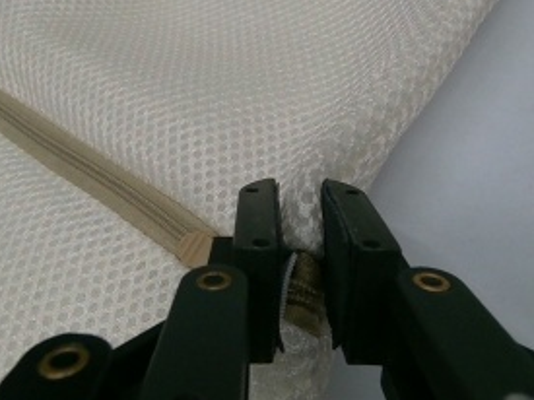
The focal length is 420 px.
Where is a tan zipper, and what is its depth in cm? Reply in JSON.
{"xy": [129, 195], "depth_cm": 14.0}
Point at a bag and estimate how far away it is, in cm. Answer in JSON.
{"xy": [80, 98], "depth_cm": 16.7}
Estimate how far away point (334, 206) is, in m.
0.089
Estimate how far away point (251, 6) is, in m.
0.191
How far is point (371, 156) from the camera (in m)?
0.117
